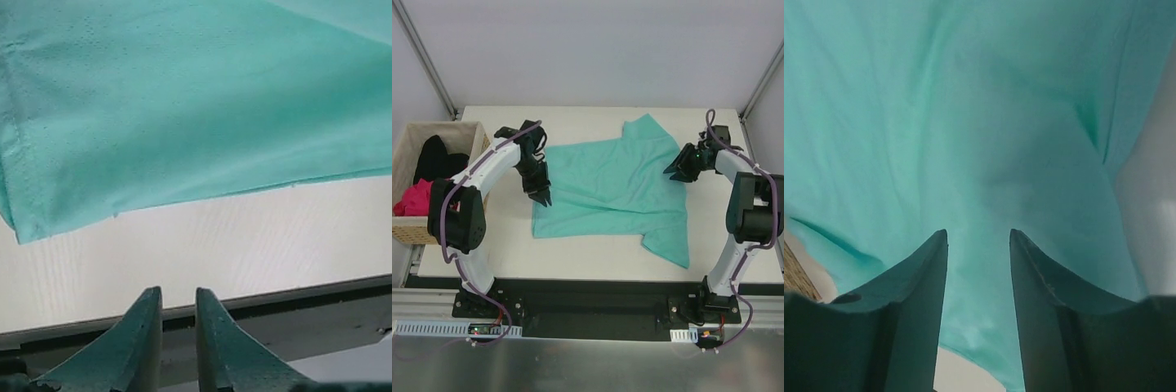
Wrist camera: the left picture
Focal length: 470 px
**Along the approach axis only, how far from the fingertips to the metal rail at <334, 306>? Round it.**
15 centimetres

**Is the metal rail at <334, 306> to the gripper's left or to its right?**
right

